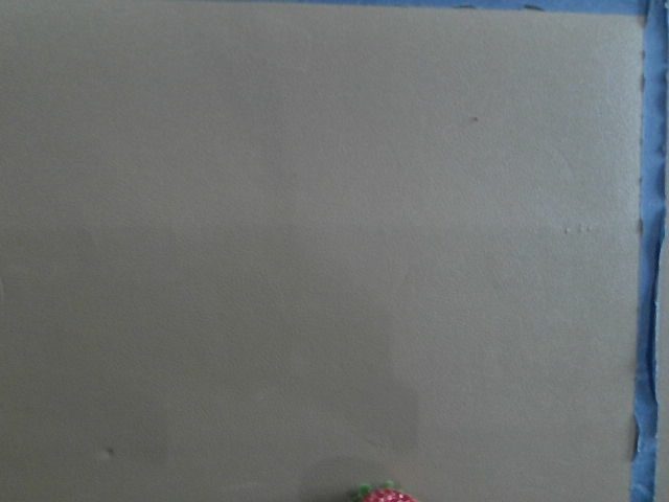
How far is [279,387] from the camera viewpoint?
0.170 m

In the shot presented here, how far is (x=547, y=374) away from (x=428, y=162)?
8.8 centimetres

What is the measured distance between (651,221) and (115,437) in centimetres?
20.6

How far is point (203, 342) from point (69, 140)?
81 millimetres

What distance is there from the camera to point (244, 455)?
0.560 ft

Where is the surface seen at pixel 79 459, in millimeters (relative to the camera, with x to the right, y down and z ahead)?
(-88, 71, 167)

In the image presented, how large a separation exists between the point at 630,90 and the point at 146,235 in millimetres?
179

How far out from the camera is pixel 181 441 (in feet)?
0.554

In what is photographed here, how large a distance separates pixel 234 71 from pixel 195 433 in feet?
0.410

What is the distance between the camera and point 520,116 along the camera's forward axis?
172 millimetres

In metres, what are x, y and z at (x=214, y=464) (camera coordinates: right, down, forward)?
(-0.042, 0.074, 0.170)

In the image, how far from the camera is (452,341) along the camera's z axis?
6.85 inches

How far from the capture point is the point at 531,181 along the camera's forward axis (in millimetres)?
173

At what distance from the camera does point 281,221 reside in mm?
168

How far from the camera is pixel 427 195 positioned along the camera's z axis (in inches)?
6.73

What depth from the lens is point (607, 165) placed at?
175mm

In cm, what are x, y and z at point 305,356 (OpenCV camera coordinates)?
(-1.0, 3.6, 17.1)

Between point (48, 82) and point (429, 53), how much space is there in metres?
0.128
